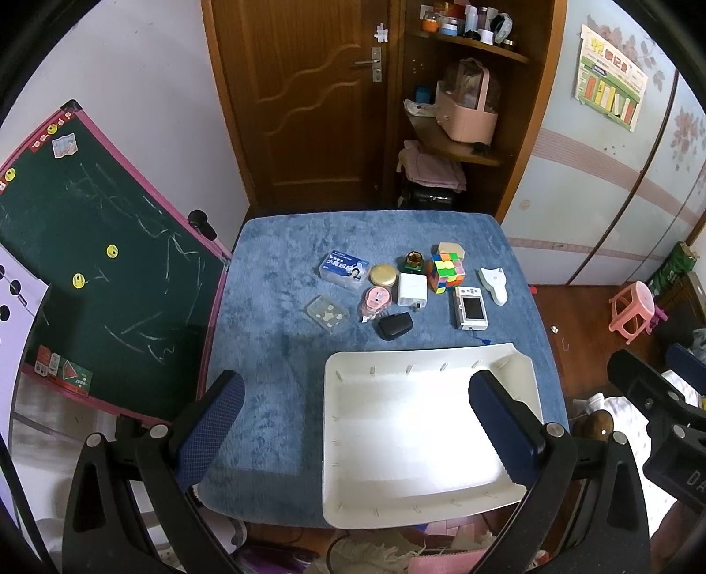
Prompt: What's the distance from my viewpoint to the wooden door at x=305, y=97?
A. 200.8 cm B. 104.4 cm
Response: B.

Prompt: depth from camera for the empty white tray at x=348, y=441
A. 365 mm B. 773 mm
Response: A.

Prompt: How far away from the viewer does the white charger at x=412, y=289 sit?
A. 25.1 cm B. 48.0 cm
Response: B.

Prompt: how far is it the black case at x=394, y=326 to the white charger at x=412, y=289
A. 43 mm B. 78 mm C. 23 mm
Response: B.

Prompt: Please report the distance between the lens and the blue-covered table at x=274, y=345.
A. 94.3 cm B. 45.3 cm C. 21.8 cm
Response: B.

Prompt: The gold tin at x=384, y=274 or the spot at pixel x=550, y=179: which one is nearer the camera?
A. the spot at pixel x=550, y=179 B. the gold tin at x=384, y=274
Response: B.

